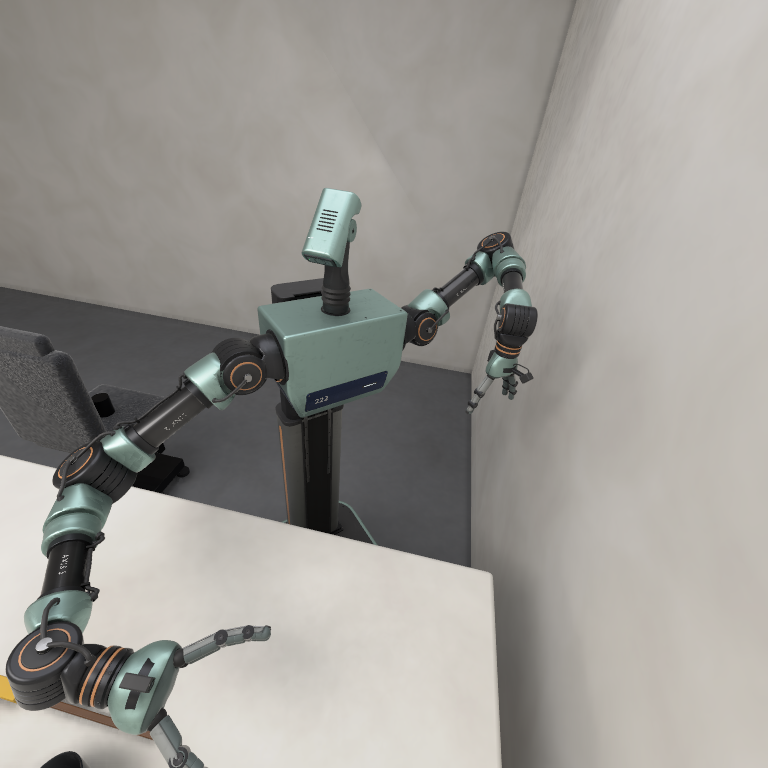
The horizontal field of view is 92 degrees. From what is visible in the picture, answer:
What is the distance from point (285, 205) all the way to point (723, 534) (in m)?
2.997

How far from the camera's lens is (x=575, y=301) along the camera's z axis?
3.627 feet

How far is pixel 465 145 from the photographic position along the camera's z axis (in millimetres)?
2338

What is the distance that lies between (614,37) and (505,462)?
1.528m

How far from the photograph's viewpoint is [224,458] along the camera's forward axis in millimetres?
2227

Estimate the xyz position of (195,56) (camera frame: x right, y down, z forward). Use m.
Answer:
(-1.204, -2.092, 2.352)

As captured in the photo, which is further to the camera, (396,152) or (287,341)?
(396,152)

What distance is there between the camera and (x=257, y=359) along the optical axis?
2.452ft

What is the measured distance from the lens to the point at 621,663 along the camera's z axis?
23.53 inches

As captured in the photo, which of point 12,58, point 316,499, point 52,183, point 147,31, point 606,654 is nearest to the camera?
point 606,654

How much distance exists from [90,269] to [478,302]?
3.541 metres

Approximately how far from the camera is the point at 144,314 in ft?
11.727

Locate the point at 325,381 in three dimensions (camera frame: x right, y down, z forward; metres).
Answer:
(-0.137, -0.006, 0.860)

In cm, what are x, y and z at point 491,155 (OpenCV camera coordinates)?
(68.3, -145.2, 234.1)

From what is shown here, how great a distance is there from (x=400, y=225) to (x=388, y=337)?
6.783 ft

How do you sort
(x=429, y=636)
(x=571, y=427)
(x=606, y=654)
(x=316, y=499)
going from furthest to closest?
(x=316, y=499) > (x=571, y=427) > (x=429, y=636) > (x=606, y=654)

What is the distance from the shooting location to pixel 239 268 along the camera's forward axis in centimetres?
312.6

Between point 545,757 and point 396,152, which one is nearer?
point 545,757

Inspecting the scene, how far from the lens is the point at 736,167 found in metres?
0.555

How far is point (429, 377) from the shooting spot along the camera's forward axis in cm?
315.0

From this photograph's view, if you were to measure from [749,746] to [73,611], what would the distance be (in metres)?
0.794

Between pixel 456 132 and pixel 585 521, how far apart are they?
2.408 m

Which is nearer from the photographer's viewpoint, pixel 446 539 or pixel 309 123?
pixel 446 539
